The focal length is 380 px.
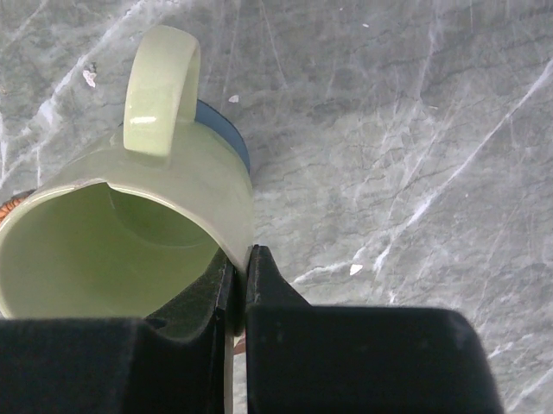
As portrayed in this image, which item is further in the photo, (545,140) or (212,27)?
(545,140)

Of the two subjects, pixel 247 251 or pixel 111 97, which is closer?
pixel 247 251

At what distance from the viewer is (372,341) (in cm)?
3.3

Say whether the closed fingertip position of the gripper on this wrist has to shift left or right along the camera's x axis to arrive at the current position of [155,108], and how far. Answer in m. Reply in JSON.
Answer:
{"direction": "left", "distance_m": 0.025}

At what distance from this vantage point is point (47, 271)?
140mm

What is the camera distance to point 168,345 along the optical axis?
0.044m

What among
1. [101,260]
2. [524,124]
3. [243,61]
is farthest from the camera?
[524,124]

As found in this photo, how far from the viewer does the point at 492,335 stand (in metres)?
0.282

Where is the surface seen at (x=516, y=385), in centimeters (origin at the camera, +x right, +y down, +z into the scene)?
(19.2, 14.3, 30.7)

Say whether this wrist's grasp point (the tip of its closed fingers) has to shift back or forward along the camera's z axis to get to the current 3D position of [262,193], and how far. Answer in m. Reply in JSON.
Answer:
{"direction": "forward", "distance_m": 0.076}

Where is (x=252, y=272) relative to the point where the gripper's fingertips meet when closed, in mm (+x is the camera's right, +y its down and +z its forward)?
(5, 1, -40)

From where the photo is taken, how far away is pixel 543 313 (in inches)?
10.83

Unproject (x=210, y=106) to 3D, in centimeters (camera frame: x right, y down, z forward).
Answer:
(-3.6, -5.5, 20.2)

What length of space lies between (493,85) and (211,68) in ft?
0.497

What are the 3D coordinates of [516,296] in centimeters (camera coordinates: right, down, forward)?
(16.7, 6.3, 26.7)

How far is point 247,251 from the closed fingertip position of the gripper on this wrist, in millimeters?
18

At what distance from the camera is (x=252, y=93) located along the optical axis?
7.87 inches

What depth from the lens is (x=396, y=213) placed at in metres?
0.235

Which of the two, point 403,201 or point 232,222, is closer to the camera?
point 232,222

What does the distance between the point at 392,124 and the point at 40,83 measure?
0.192 metres

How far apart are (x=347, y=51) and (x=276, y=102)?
0.045 meters

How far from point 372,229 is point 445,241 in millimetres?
49

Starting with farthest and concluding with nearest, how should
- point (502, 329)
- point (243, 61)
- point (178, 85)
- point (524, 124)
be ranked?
point (502, 329) > point (524, 124) > point (243, 61) > point (178, 85)

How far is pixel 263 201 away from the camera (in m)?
0.227

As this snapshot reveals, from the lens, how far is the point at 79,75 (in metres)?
0.191

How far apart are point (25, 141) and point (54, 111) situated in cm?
2.6
